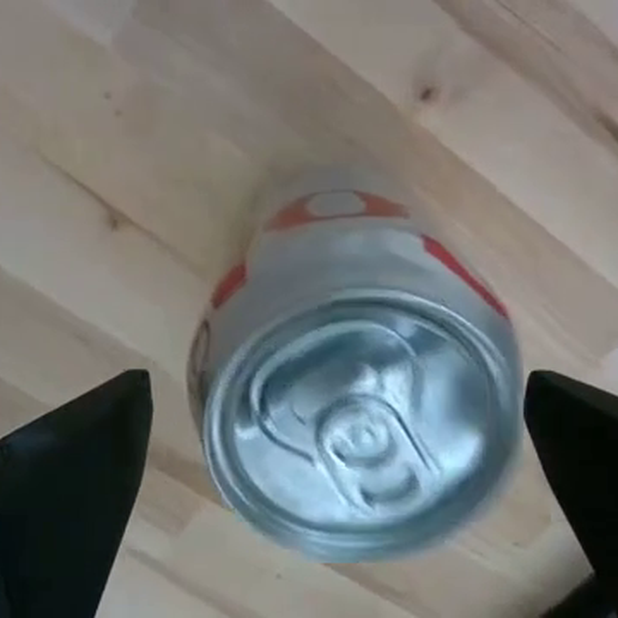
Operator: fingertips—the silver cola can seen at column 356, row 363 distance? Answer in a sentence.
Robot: The gap from the gripper tips to the silver cola can seen at column 356, row 363 is around 0.020 m.
